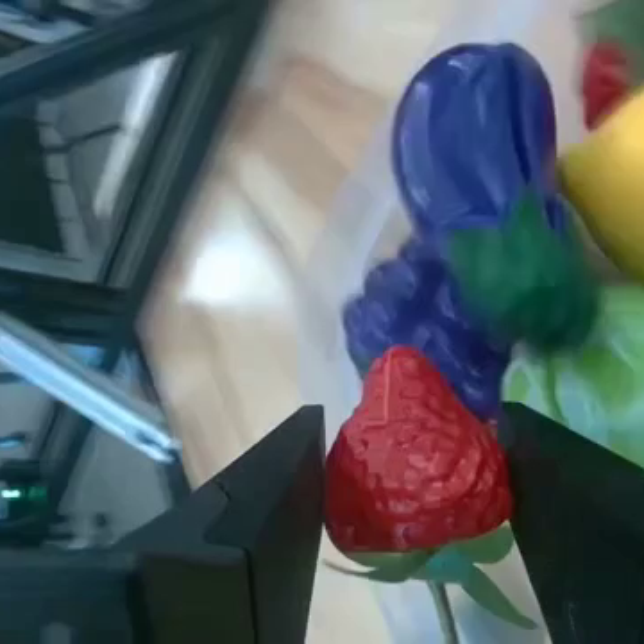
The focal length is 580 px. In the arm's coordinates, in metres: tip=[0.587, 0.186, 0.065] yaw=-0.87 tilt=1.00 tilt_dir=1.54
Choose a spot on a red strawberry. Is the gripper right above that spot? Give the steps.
Red strawberry: at (419, 494)
Going straight down, the gripper lands at: (413, 424)
Offset right in the picture ≈ 0.011 m
Offset up in the picture ≈ -0.012 m
Picture right, in the arm's axes = (cos(yaw), sin(yaw)) = (cos(-0.87), sin(-0.87)) = (0.645, -0.764)
Picture up, in the arm's axes = (-sin(yaw), cos(yaw)) = (0.764, 0.645)
Move = offset right * picture right + offset up * picture up = 0.011 * (0.645, -0.764) + (-0.012) * (0.764, 0.645) = (-0.002, -0.016) m
Goal = tip + move = (0.587, 0.186) + (-0.002, -0.016) = (0.585, 0.170) m
Distance to move = sqrt((-0.002)^2 + (-0.016)^2) = 0.016 m
Lined up (within 0.02 m)? 0.016 < 0.02, so yes
